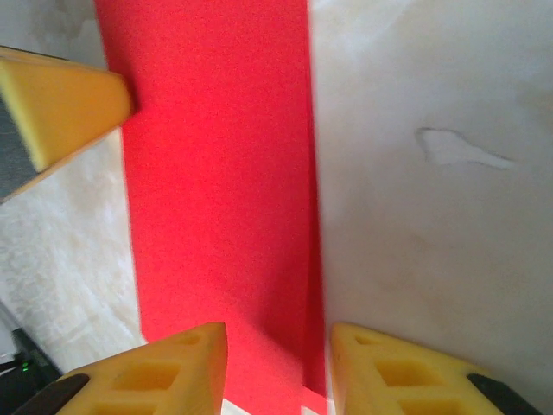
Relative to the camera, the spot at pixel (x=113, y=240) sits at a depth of 18 centimeters.
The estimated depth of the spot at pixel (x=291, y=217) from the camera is 9 centimeters.
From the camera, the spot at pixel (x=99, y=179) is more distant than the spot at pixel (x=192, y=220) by 4 centimeters.
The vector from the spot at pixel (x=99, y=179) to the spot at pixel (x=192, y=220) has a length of 7 centimeters.
